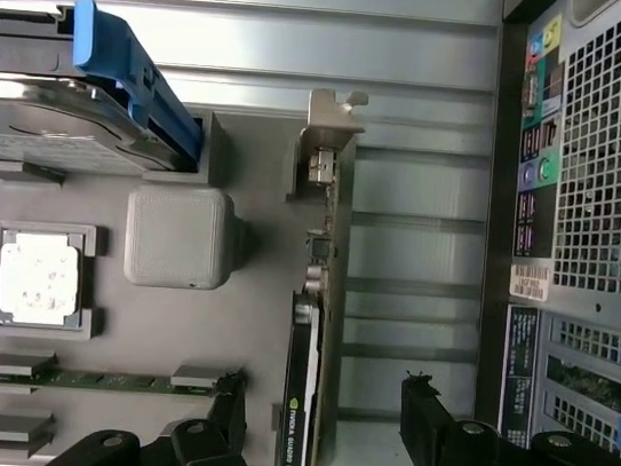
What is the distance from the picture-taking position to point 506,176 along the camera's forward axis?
26.0 cm

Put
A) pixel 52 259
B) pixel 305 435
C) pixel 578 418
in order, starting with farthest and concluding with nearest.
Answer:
pixel 52 259, pixel 578 418, pixel 305 435

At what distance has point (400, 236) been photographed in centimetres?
27.3

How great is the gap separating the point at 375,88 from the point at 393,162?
0.148 ft

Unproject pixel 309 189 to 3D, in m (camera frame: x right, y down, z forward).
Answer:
(-0.001, -0.024, 0.251)

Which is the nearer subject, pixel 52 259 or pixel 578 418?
pixel 578 418

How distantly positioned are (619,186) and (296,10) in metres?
0.197

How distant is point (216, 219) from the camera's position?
0.125m

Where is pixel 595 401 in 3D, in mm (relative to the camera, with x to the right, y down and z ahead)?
(133, 79, 208)

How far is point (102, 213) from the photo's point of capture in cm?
25.8

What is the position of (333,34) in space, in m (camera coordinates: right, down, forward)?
(0.014, -0.118, 0.275)

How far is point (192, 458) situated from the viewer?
0.086 metres

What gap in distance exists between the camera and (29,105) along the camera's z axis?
125 millimetres

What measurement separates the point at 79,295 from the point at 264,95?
0.157 metres

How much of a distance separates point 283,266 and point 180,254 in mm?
143

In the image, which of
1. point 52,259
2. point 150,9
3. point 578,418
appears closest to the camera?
point 578,418

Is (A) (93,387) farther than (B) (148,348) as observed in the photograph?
No

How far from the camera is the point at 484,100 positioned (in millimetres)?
277

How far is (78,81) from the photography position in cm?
11.6

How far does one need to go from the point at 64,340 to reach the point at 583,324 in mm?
272

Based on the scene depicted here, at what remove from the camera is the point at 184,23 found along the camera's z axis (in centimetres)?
27.1

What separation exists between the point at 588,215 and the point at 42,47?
0.212 meters

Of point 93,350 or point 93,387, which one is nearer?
point 93,387
